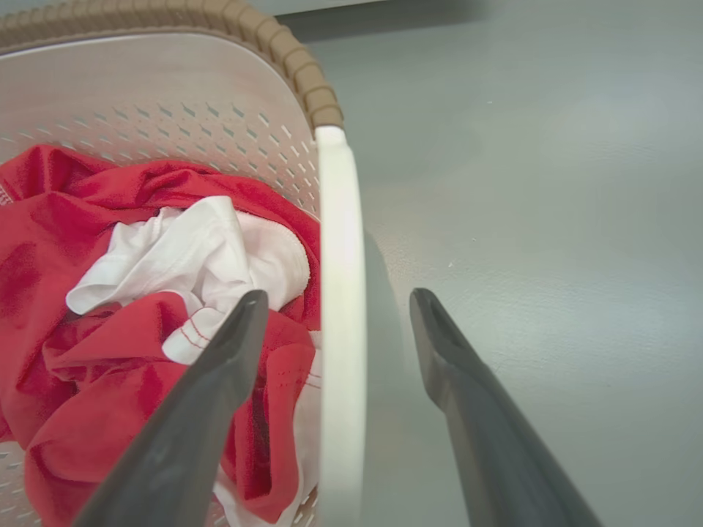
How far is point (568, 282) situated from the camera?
0.236m

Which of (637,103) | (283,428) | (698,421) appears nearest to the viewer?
(283,428)

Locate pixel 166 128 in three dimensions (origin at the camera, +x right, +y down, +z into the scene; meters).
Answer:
(-0.105, -0.076, 0.209)

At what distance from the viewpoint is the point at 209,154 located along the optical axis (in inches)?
8.67

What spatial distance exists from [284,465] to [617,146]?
28.6 centimetres

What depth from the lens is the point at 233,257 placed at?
171mm

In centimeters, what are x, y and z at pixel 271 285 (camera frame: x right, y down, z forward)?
(-4.0, 1.1, 17.8)

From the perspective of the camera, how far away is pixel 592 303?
0.230 metres

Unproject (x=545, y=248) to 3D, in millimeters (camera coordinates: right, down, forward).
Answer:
(132, -10, 245)

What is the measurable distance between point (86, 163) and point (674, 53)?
396 mm

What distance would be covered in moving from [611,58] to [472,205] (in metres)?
0.144

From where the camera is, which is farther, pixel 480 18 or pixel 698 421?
pixel 480 18

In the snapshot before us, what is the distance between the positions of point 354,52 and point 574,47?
0.541 feet

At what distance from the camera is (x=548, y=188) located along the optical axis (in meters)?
0.252

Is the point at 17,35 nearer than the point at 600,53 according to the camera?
Yes

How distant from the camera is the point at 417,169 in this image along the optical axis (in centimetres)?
27.7

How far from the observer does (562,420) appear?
21.8cm

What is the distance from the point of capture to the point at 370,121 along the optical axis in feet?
0.955

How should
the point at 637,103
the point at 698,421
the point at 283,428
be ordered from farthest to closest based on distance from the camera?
the point at 637,103 > the point at 698,421 > the point at 283,428

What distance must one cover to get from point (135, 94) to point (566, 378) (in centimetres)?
30.0

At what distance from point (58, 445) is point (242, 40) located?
0.630 ft

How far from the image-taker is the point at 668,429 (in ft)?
0.666

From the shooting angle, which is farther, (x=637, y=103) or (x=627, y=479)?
(x=637, y=103)
